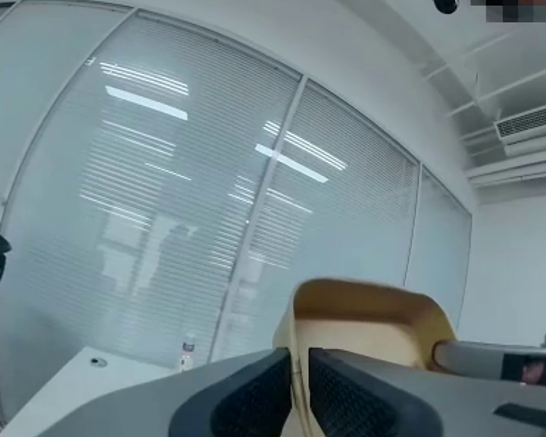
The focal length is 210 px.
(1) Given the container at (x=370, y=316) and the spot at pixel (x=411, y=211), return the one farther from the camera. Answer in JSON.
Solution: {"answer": "spot at pixel (x=411, y=211)"}
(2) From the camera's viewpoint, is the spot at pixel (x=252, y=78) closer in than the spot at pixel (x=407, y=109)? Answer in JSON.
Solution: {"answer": true}
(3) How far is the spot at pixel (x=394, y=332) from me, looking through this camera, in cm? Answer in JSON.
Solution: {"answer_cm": 15.0}
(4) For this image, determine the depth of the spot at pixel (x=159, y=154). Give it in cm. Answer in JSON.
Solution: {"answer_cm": 83.0}
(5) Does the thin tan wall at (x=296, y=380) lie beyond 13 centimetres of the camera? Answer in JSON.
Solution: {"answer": false}
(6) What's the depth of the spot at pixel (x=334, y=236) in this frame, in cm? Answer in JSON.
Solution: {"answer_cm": 104.7}
